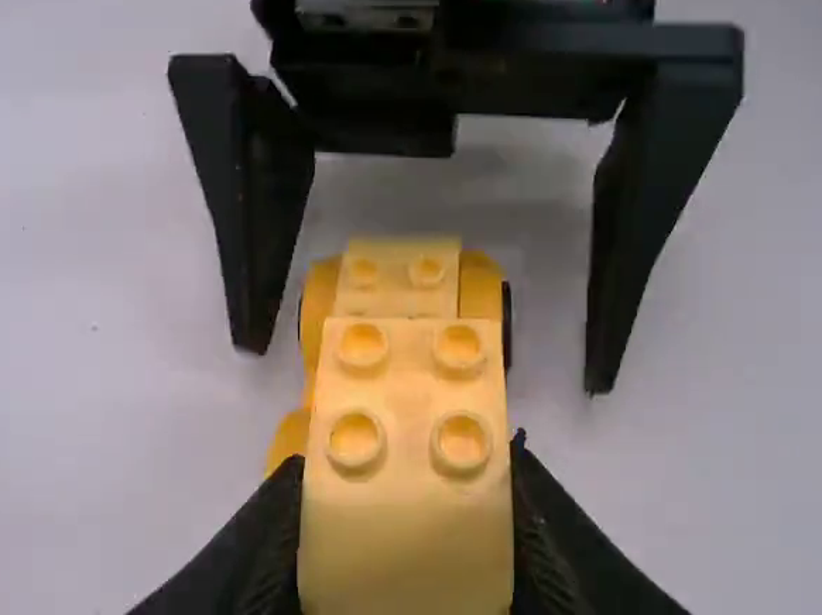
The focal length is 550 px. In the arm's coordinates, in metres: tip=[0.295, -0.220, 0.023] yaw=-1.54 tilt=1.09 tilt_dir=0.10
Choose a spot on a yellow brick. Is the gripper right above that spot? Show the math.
Yellow brick: pixel (408, 512)
Spot straight below the gripper: (409, 481)
Gap right in the picture ≈ 0.002 m
Gap up in the picture ≈ -0.008 m
Picture right, in the arm's axes = (cos(yaw), sin(yaw)) = (cos(-1.54), sin(-1.54)) = (0.031, -1.000)
Picture up, in the arm's axes = (-sin(yaw), cos(yaw)) = (1.000, 0.031)
Move = gap right * picture right + gap up * picture up = 0.002 * (0.031, -1.000) + (-0.008) * (1.000, 0.031) = (-0.008, -0.002) m
Goal = tip + move = (0.295, -0.220) + (-0.008, -0.002) = (0.287, -0.222) m
Distance to move = sqrt((-0.008)^2 + (-0.002)^2) = 0.008 m
Lined up (within 0.02 m)? 0.008 < 0.02, so yes
